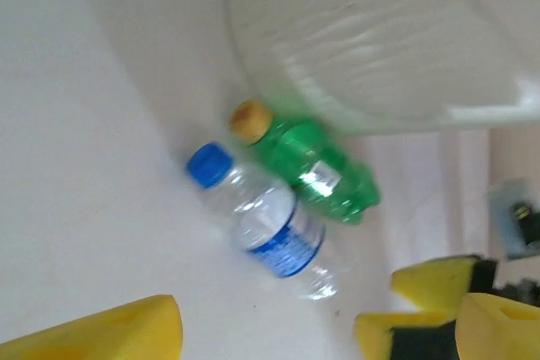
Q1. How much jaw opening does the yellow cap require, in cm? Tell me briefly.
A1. 3.0 centimetres or so.

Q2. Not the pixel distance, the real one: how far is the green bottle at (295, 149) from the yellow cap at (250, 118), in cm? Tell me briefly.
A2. Estimated: 4.1 centimetres.

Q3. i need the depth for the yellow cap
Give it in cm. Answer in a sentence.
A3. The yellow cap sits about 30.8 centimetres away.

